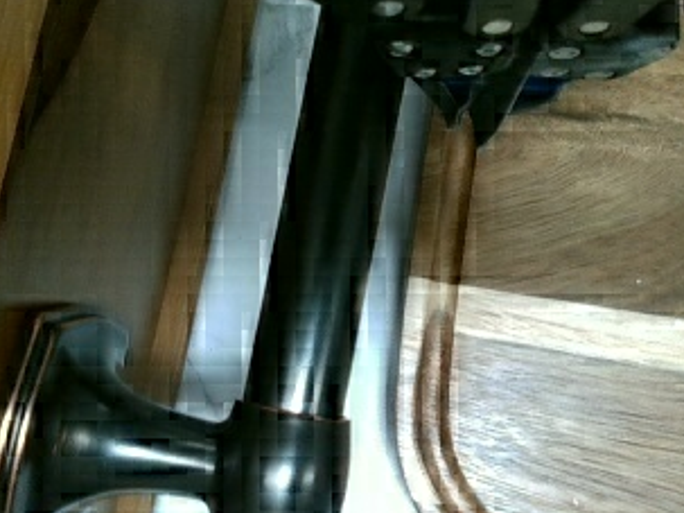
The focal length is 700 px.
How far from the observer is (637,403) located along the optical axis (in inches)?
7.95

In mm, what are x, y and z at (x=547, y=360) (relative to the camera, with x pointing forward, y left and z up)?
(206, -60, -31)

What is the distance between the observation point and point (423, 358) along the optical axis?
0.691ft

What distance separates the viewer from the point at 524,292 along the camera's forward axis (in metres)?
0.21

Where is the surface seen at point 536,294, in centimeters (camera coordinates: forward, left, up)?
(20.9, -5.8, -1.1)

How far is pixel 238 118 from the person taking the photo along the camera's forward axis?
0.23 metres

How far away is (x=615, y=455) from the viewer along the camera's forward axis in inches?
7.87

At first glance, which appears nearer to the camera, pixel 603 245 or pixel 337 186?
pixel 337 186

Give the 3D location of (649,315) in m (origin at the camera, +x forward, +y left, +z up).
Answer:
(0.206, -0.090, -0.017)

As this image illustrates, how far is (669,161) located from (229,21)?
0.15 meters

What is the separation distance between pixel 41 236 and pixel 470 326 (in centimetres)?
12.8

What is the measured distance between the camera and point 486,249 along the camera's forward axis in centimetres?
21.2

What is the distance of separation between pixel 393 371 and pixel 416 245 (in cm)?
3.9

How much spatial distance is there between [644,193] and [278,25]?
12.8cm

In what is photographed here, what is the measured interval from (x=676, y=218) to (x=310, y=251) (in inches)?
5.20

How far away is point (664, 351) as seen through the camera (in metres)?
0.20

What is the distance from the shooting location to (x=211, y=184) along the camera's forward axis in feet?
0.74

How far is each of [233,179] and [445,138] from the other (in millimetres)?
70

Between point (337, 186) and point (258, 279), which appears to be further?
point (258, 279)

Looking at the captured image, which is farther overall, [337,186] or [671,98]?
[671,98]

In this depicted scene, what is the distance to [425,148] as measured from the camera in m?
0.22
